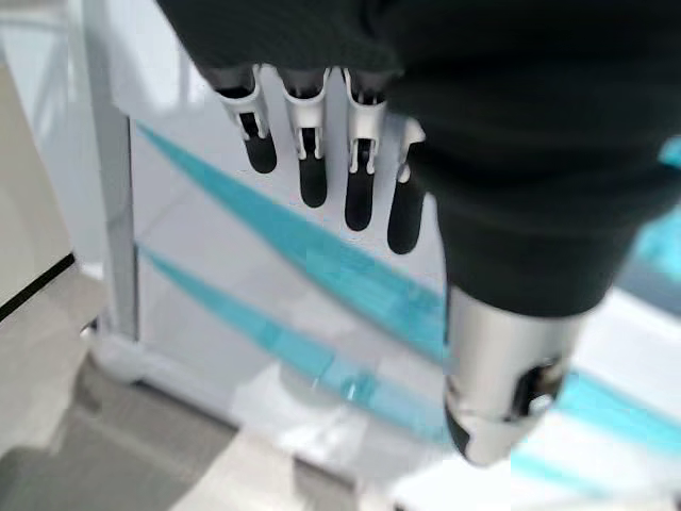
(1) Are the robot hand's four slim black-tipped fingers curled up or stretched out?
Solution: Stretched out
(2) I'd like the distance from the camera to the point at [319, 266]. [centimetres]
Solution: Around 18.7 cm.
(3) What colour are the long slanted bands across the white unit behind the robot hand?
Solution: Turquoise blue
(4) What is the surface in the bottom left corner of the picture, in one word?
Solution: Floor
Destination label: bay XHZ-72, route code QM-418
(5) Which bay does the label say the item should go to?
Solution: The label says it should go to bay XHZ-72.
